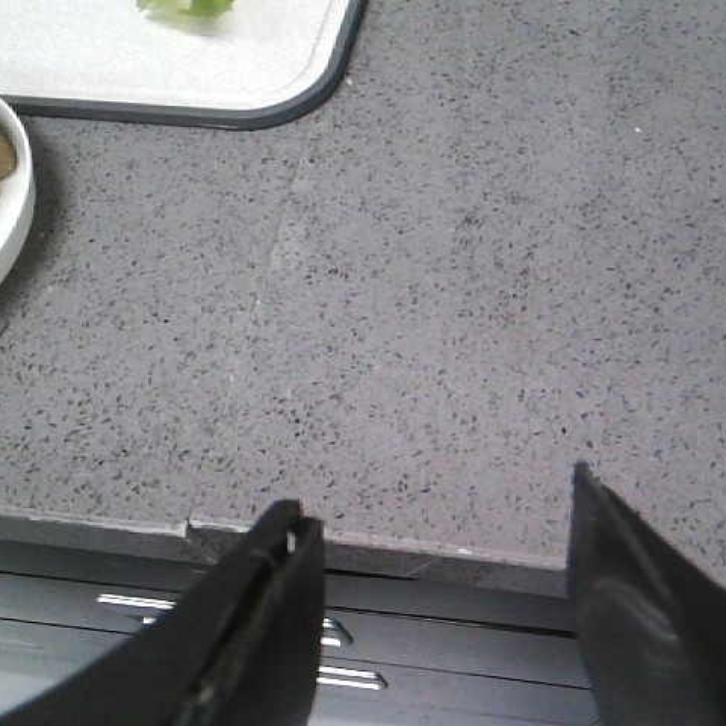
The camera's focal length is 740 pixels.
Q1. you're the gripper. is the white cutting board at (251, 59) less than 30in from your fingertips?
A1. Yes

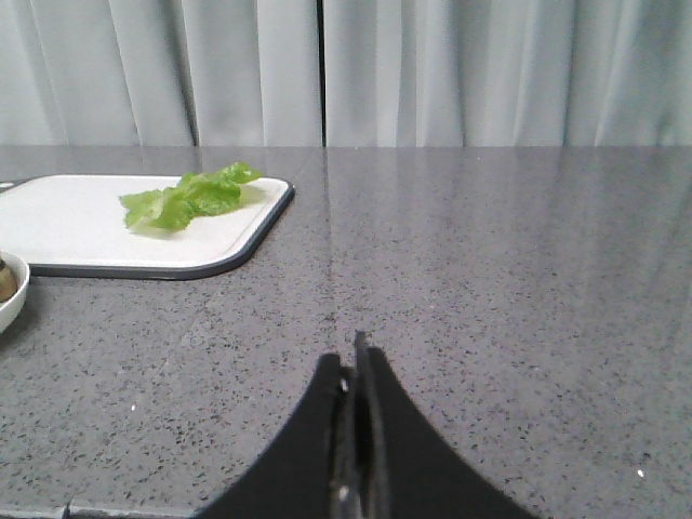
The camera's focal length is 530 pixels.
Q2. you're the gripper. is the lettuce less than 28in from your fingertips?
A2. Yes

